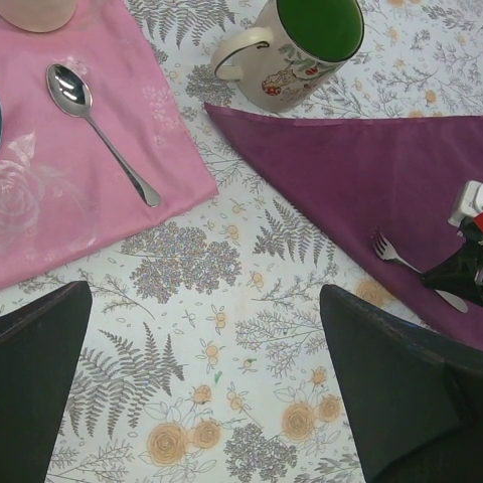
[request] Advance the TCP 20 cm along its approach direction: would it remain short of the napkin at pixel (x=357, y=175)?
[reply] yes
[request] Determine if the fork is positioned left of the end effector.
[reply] no
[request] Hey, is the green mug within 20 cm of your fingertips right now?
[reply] no
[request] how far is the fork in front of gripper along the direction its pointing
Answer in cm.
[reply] roughly 23.2 cm
